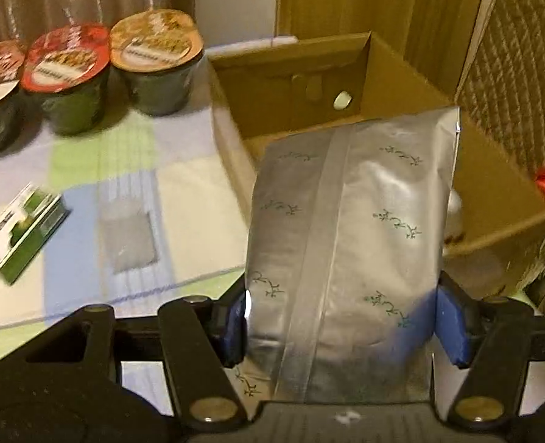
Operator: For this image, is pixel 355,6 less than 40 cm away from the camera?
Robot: nope
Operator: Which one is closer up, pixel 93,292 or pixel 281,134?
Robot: pixel 93,292
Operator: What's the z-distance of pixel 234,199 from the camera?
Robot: ~51.0 cm
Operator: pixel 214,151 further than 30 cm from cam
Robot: yep
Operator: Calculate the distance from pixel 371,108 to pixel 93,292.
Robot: ~40.9 cm
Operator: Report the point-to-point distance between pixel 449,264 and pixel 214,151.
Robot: ~35.2 cm
